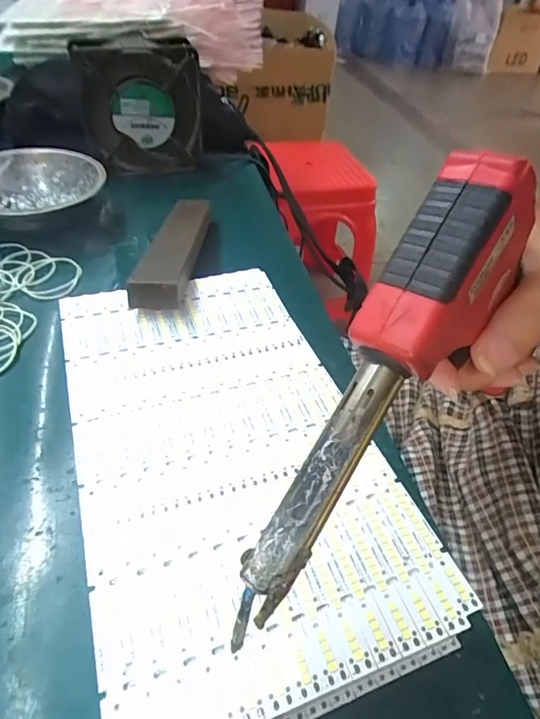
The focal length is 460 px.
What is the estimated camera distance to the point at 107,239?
0.420 metres

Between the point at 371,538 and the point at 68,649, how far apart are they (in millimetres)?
141

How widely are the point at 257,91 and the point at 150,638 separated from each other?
58.18 inches

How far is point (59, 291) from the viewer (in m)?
0.361

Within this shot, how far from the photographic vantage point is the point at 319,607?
191 millimetres

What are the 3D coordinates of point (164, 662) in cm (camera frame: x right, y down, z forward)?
(-4.0, 11.3, 17.3)

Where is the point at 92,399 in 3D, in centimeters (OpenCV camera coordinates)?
(-9.7, 2.2, 25.4)

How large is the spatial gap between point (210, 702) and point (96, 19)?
0.801m

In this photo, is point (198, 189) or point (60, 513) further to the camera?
point (198, 189)

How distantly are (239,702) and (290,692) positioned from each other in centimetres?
1.8

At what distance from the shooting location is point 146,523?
0.687 ft

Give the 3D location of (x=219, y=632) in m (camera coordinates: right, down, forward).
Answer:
(-0.020, 0.107, 0.182)

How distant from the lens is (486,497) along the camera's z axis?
28.6cm

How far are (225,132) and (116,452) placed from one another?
452 mm

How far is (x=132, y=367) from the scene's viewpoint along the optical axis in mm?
273

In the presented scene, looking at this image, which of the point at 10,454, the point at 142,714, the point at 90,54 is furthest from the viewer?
the point at 90,54

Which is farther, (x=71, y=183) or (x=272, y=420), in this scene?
(x=71, y=183)

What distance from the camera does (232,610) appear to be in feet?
0.615

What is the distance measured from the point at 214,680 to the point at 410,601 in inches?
3.32

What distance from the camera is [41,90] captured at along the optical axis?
0.499 metres

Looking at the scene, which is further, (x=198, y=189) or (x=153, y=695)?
(x=198, y=189)

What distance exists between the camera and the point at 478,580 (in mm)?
297

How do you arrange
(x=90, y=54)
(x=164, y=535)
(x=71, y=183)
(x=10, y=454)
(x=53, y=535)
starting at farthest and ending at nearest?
(x=71, y=183) > (x=90, y=54) > (x=10, y=454) > (x=53, y=535) > (x=164, y=535)
